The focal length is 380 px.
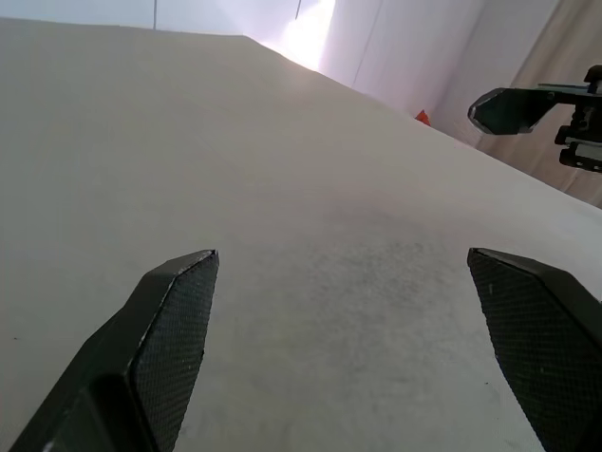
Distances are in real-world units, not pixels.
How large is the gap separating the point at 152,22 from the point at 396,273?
0.676 meters

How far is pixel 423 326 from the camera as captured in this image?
23.4 cm

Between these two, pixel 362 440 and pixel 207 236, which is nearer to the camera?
pixel 362 440

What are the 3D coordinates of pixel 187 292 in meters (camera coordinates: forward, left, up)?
(0.082, 0.025, -0.015)

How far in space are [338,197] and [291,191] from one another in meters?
0.046

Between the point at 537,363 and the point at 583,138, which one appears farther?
the point at 583,138

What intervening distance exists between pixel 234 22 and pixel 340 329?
81.4 centimetres

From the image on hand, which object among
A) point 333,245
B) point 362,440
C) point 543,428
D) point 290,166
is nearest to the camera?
point 543,428

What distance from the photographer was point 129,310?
6.7cm

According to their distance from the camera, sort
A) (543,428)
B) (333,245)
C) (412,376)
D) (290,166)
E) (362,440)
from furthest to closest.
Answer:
(290,166) → (333,245) → (412,376) → (362,440) → (543,428)

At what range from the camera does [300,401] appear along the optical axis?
170mm

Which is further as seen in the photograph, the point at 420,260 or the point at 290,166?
the point at 290,166

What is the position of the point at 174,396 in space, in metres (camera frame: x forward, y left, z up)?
(0.072, 0.024, -0.033)

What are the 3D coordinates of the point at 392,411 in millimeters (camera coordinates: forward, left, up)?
(179, -44, -89)

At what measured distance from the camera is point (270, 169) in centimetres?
34.9

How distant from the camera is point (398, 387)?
191 millimetres

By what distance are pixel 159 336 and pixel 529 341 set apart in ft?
0.239

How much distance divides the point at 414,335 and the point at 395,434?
0.068m

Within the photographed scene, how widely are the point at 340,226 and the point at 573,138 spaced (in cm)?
16.7

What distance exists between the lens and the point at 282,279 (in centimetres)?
23.0

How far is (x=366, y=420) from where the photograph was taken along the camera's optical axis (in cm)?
17.1

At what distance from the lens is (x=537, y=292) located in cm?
7.4

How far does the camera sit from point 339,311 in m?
0.223
